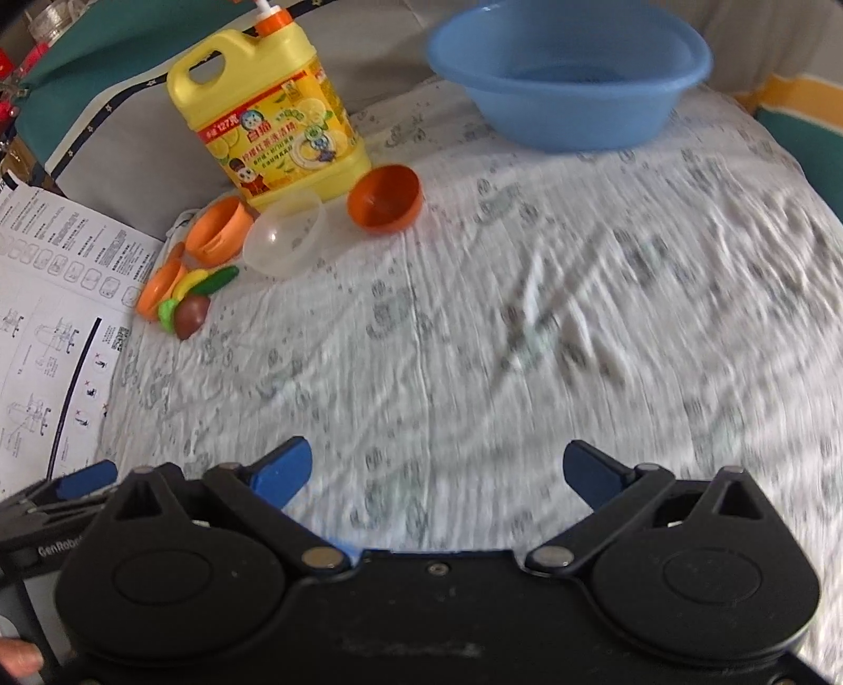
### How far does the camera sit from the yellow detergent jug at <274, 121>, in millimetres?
~306 mm

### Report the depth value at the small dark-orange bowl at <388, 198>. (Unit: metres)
~0.332 m

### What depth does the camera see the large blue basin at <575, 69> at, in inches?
~14.5 in

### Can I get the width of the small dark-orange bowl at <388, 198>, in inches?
~2.6 in

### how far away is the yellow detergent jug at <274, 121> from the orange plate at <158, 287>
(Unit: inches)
~11.7 in

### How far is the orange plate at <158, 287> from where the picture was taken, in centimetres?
~43.9 cm

